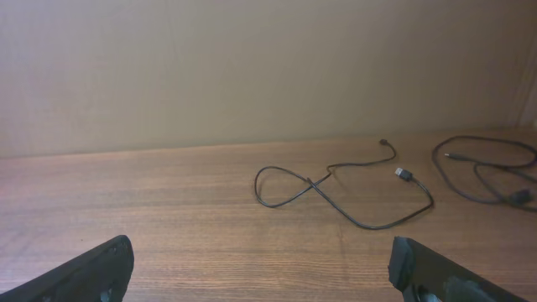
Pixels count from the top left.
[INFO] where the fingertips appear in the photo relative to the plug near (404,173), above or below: Below
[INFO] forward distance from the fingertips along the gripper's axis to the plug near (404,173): 0.323 metres
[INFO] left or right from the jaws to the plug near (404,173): Right
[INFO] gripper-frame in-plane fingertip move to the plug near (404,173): Right: 0.227 metres, down: 0.150 metres
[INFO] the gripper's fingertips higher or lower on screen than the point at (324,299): Higher
